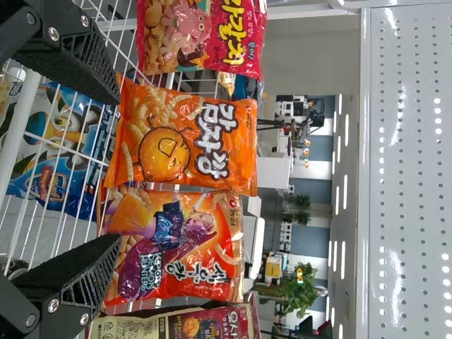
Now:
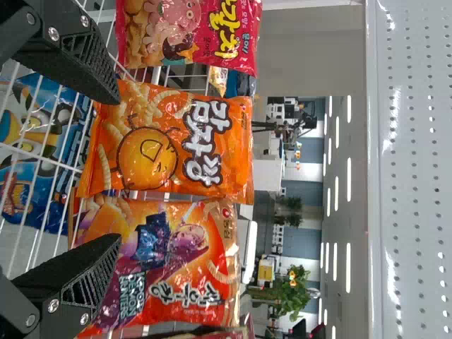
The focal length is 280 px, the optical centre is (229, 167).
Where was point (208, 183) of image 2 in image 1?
[217, 176]
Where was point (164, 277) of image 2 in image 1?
[178, 257]
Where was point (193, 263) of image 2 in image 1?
[203, 245]
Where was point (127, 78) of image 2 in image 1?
[146, 84]
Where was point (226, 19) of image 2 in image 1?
[233, 30]
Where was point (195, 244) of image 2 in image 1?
[205, 229]
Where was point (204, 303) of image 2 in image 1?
[212, 280]
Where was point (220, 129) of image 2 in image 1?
[228, 129]
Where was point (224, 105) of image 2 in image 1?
[231, 107]
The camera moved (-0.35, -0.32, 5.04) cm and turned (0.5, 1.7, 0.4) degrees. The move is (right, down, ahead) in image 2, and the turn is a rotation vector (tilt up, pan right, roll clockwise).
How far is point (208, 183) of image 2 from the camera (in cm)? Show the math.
In image 1: (217, 176)
Lens distortion: small
Corrected for the turn = (217, 176) rotated by (-0.5, -1.7, -0.4) degrees = (209, 179)
Disparity in y = 179 − 183 = -4 px, too small to triangulate
Depth by eye ≈ 38.4 cm
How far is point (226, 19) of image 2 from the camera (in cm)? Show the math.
In image 1: (233, 30)
Lens distortion: small
Corrected for the turn = (233, 30) rotated by (-0.5, -1.7, -0.4) degrees = (224, 33)
Disparity in y = 33 − 19 = 14 px
Pixels from centre = 33 − 167 = -134 px
Depth = (focal length × move down − pixels from centre × move ahead) ÷ disparity = (280 × (-0.32) − (-134) × 5.04) ÷ 14 = (-89.6 − (-675.36)) ÷ 14 = 585.76 ÷ 14 = 41.8 cm
